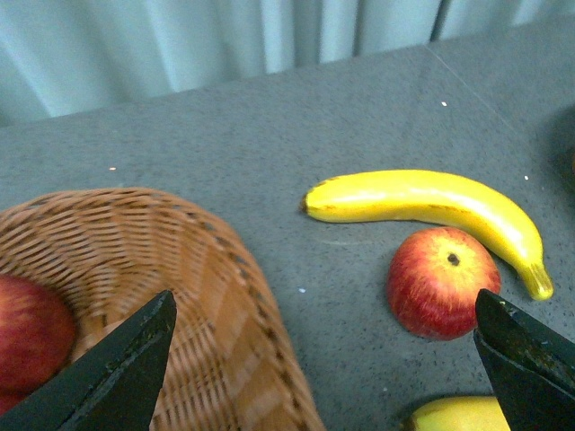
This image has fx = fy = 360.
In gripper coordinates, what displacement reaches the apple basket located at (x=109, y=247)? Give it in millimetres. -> 142 mm left, then 82 mm down, then 144 mm forward.
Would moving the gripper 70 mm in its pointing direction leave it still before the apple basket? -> Yes.
